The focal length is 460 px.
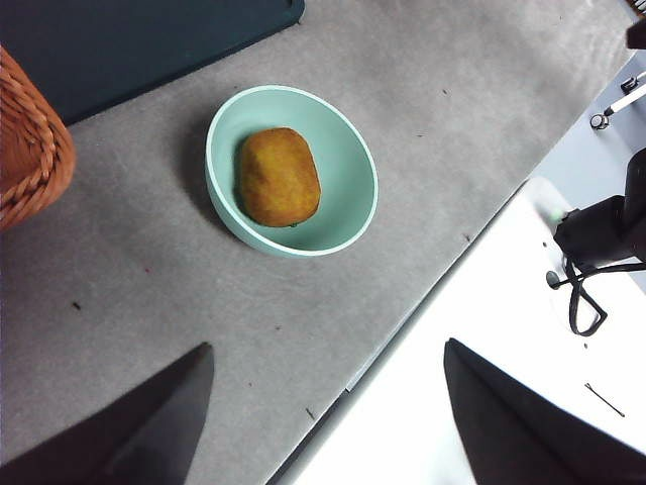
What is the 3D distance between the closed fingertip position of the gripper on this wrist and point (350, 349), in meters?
0.218

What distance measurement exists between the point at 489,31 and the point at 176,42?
382 millimetres

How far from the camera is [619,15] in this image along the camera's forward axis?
749mm

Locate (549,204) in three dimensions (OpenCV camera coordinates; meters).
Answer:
(0.236, -0.042, 0.497)

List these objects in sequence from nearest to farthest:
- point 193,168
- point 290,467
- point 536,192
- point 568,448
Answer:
point 568,448, point 290,467, point 193,168, point 536,192

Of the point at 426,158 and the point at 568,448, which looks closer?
the point at 568,448

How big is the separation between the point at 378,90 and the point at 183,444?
15.32 inches

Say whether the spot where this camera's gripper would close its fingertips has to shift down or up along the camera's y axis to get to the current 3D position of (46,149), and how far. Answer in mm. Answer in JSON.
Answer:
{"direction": "up", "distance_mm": 75}

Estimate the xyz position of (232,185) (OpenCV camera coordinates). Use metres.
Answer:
(-0.070, -0.041, 0.328)

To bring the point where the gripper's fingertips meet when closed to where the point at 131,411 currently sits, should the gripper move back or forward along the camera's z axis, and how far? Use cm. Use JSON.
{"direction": "back", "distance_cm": 3.7}

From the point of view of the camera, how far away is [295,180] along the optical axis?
303 mm

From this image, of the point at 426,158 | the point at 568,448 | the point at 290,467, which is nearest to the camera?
the point at 568,448

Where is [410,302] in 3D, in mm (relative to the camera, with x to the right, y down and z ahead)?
(65, 48, 373)

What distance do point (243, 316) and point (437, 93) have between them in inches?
12.24

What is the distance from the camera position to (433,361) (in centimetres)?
36.4

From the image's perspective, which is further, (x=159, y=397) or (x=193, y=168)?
(x=193, y=168)

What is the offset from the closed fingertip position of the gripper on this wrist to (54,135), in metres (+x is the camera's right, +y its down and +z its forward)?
(-0.137, -0.082, 0.103)

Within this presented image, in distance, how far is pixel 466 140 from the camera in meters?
0.470

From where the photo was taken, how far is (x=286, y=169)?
0.993 feet

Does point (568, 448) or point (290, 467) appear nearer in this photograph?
point (568, 448)

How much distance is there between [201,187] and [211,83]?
0.088 m

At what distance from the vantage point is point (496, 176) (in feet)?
1.553

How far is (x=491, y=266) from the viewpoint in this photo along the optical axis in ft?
1.400

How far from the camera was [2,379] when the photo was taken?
237 millimetres

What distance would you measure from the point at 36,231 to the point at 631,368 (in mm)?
540

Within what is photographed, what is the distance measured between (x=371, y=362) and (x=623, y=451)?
0.913 feet

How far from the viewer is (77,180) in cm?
28.5
